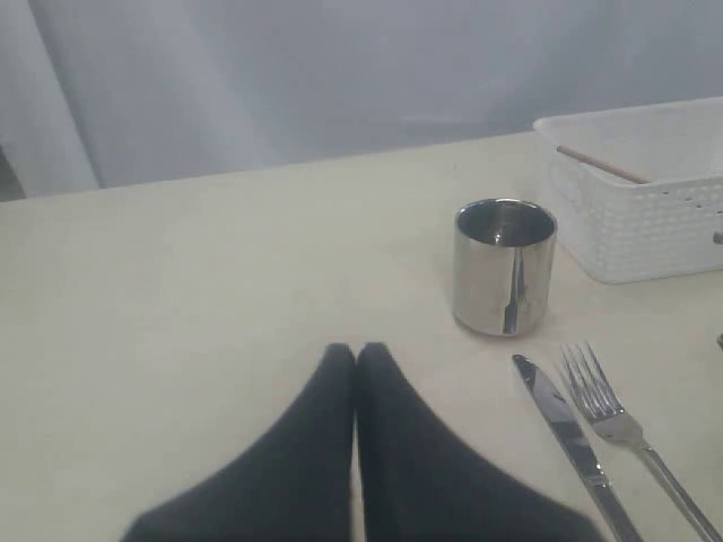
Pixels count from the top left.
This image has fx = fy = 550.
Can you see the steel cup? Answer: yes
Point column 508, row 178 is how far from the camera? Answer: 24.4 inches
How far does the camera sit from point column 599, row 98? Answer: 30.6 inches
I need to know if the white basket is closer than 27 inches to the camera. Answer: yes
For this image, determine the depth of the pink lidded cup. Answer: not found
